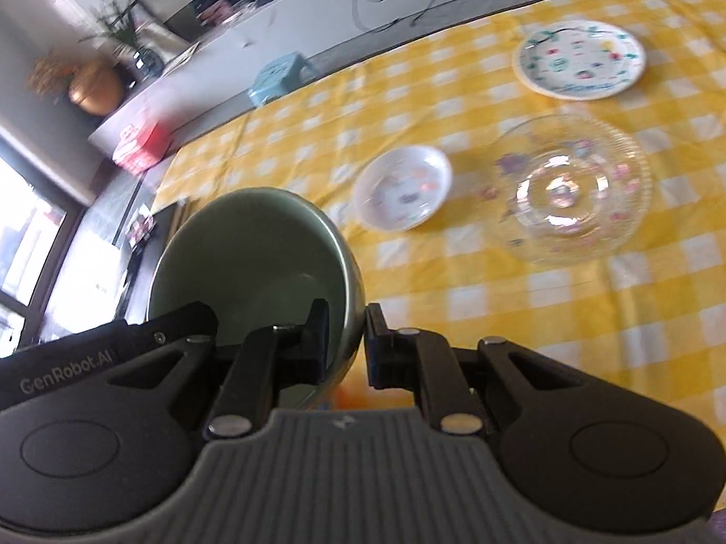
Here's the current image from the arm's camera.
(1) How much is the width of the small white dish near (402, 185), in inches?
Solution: Something like 3.8 in.
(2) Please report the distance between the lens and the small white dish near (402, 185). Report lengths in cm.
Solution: About 36.5 cm.
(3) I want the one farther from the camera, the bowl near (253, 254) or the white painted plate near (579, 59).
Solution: The white painted plate, by depth.
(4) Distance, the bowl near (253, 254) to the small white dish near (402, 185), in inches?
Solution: 9.0 in
